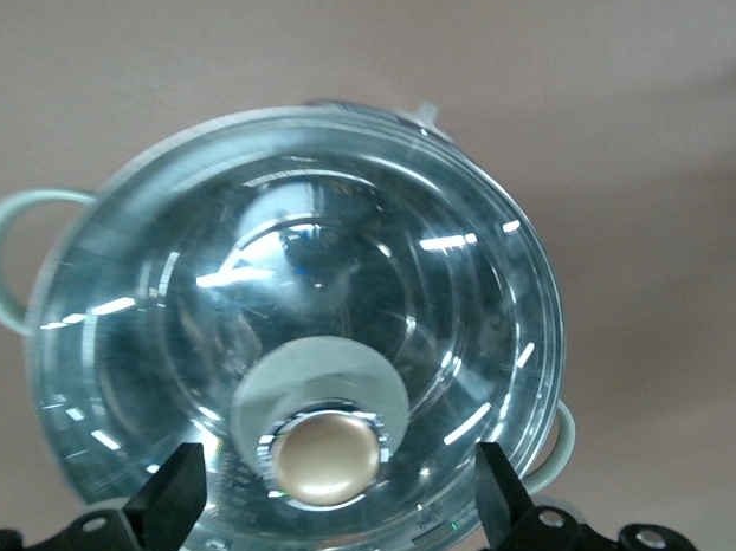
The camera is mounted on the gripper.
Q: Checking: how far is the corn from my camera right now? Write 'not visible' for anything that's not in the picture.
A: not visible
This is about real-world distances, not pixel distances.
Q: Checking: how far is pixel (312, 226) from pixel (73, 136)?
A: approximately 17.7 centimetres
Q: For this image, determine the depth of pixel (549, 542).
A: approximately 9.6 centimetres
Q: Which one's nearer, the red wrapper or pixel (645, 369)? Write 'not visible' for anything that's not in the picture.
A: not visible
